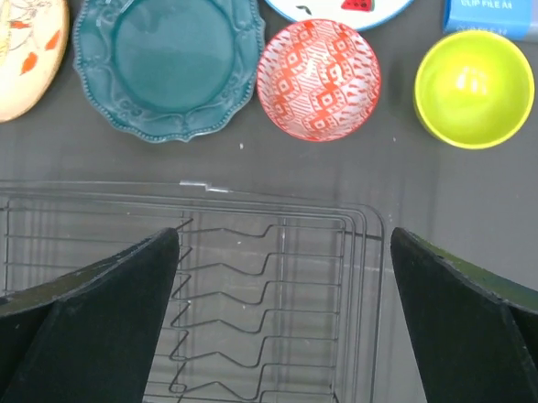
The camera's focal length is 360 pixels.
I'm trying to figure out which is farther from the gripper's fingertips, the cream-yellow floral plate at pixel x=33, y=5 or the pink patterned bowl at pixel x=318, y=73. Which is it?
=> The cream-yellow floral plate
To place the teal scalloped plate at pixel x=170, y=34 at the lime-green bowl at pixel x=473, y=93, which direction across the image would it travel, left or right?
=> Right
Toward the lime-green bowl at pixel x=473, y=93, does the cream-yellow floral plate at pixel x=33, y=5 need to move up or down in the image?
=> Down
